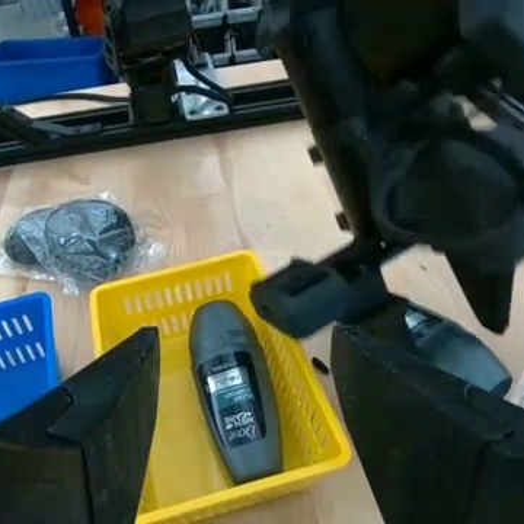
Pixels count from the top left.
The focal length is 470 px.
Q: in my own camera frame should I move up or down so I'm pointing straight at the dark grey bottle
Use a full sentence.
A: To point right at the dark grey bottle, the image-frame shift for the gripper is down.
Q: In gripper-forward terms, how far away is the dark grey bottle from the tips? Use a full sentence.
A: The forward distance from the fingertips along the gripper's pointing direction to the dark grey bottle is 131 mm.
